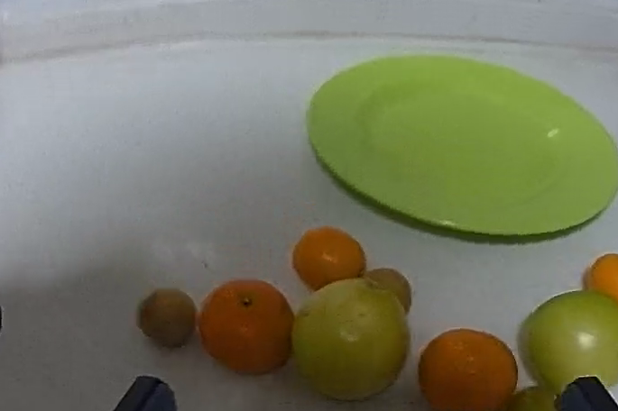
Question: How wide is the large yellow-green fruit at (351, 331), for grasping purposes? [centimeters] No need to be exact.
Answer: about 5 cm

Question: Taking depth into account, what's the distance between the green plate at (456, 144) and the large yellow-green fruit at (351, 331)? [centimeters] No need to be exact.
Answer: about 21 cm

Question: Which is farther out, the large yellow-green fruit at (351, 331) or the green plate at (456, 144)?
Answer: the green plate

